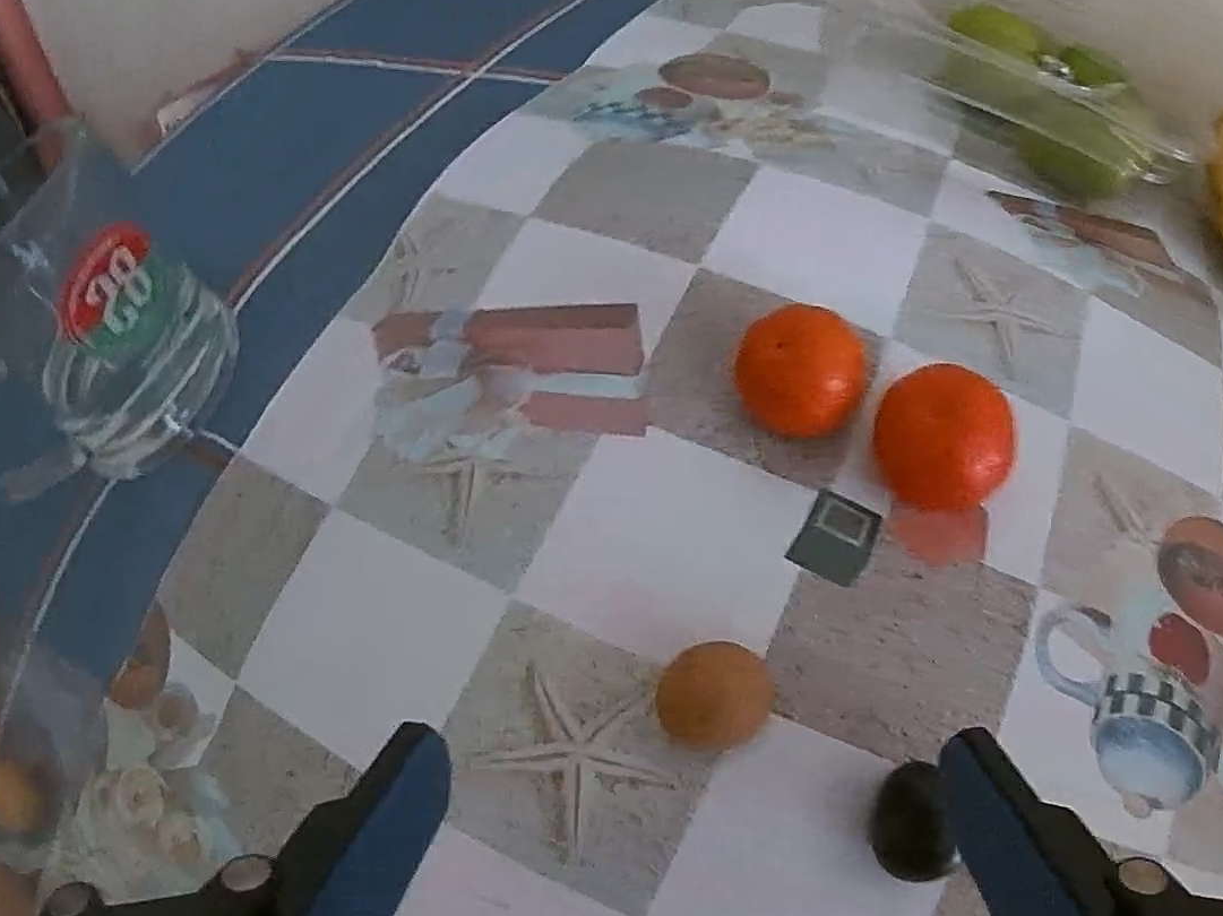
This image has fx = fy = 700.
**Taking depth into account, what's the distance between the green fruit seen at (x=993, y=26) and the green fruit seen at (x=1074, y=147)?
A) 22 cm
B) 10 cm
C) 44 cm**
B)

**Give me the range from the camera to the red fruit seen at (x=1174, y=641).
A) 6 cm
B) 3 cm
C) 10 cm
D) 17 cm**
D)

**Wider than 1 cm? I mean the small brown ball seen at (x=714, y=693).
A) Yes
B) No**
A)

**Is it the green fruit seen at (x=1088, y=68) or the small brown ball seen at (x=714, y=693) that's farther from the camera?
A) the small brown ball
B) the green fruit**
B)

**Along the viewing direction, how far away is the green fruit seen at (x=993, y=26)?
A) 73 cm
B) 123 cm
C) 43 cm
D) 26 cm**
D)

